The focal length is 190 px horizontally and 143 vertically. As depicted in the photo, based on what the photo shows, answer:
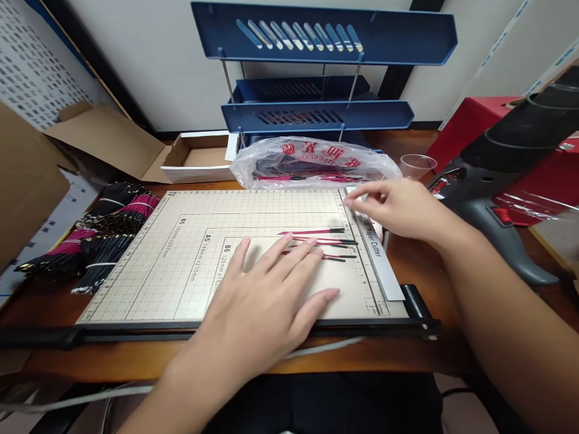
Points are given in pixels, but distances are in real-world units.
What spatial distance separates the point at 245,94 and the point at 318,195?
1.408 feet

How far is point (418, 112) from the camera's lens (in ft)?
1.938

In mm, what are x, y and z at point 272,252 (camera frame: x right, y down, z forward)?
(-19, 51, 210)

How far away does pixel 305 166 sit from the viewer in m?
0.448

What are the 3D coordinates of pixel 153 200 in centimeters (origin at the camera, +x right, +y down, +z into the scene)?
(-24.5, -4.0, 34.8)

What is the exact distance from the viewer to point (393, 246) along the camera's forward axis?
29.6 cm

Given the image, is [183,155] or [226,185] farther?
[183,155]

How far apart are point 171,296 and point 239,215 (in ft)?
0.500

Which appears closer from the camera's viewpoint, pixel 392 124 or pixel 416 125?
pixel 392 124

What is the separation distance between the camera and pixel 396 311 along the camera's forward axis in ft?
0.636

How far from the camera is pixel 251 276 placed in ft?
0.595

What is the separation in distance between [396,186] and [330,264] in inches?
5.40

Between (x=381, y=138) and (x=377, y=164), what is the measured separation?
1.202 feet

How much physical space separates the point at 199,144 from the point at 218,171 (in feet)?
0.703

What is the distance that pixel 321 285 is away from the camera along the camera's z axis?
0.690 feet

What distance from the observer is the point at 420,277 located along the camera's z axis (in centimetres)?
25.9

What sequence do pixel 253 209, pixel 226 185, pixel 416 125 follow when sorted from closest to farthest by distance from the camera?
pixel 253 209, pixel 226 185, pixel 416 125

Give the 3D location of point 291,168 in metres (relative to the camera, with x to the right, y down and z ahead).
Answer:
(0.004, -0.146, 0.445)

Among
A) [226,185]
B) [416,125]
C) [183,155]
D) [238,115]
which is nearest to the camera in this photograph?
[238,115]

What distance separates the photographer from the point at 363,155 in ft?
1.166

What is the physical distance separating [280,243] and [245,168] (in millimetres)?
215

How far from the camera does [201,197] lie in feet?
1.066
